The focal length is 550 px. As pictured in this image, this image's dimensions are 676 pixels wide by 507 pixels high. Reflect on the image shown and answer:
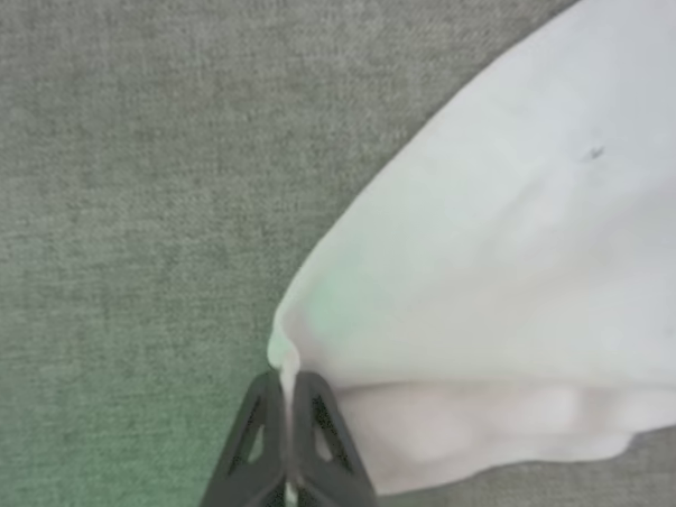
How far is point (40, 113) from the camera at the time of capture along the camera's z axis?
0.121 metres

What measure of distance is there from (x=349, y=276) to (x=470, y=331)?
27 mm

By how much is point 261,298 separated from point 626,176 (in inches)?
3.21

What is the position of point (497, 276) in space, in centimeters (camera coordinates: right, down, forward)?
(3.3, 0.5, 11.6)

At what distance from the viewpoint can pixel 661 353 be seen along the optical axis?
0.389 ft

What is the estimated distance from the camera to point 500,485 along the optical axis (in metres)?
0.114

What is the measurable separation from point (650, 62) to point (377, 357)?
0.281 feet

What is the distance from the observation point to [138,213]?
118mm

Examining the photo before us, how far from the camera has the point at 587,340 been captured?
0.383 ft

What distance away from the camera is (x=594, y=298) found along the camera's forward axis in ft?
0.388

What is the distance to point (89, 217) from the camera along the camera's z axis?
0.118 m

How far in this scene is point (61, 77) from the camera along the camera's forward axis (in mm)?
122

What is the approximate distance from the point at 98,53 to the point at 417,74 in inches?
2.80

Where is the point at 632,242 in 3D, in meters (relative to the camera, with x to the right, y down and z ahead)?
(0.062, -0.002, 0.121)

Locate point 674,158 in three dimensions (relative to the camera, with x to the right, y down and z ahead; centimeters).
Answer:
(7.1, -2.0, 12.3)

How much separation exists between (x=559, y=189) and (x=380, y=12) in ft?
0.178

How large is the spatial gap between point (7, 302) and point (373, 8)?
0.104m

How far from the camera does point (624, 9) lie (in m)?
0.123
